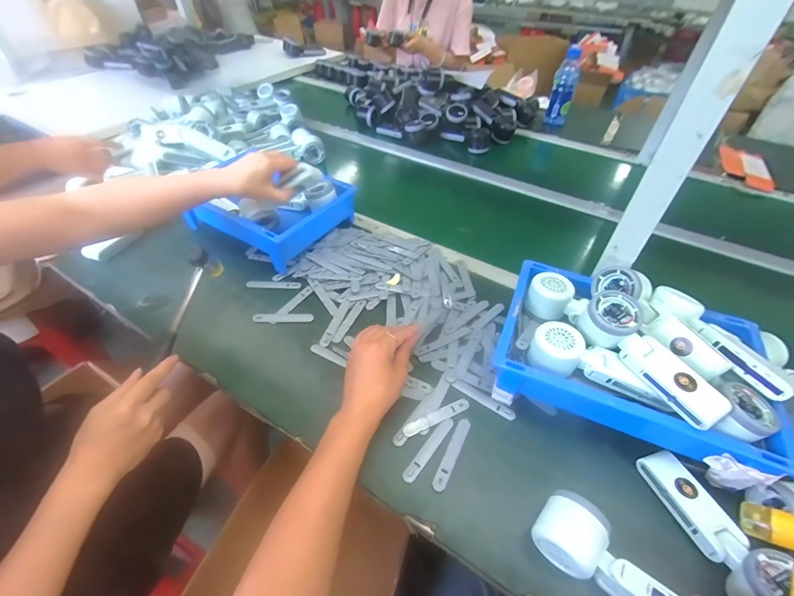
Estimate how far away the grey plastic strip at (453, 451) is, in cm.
43.5
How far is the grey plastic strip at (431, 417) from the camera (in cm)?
46.1
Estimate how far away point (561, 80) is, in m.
1.12
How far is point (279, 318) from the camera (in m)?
0.57
